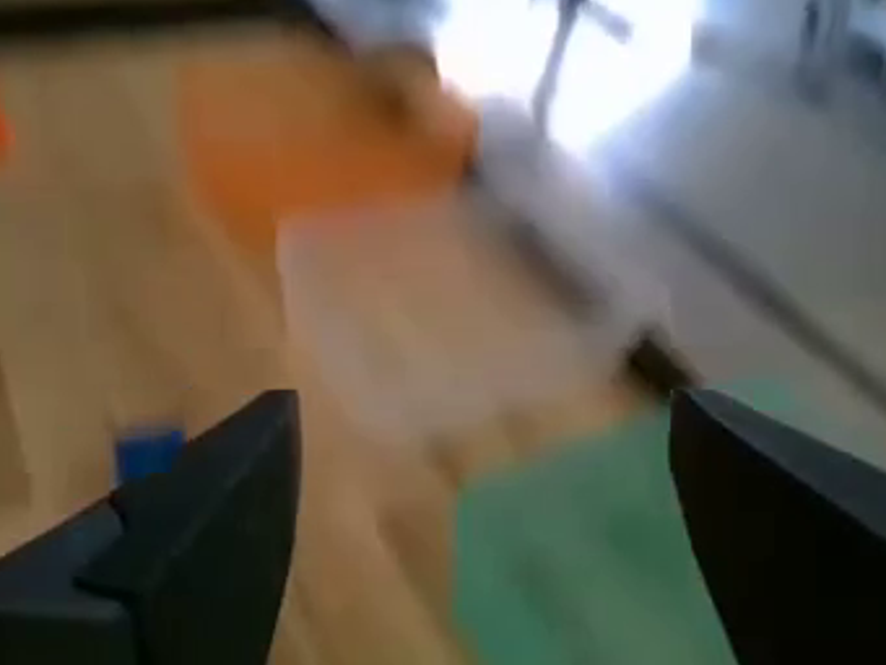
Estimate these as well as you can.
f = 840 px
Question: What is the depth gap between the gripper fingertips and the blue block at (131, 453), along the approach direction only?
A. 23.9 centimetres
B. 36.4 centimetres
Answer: A

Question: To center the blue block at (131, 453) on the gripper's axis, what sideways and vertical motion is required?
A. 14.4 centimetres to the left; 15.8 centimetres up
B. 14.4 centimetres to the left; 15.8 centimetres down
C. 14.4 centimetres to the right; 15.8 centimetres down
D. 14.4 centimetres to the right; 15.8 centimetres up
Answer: B

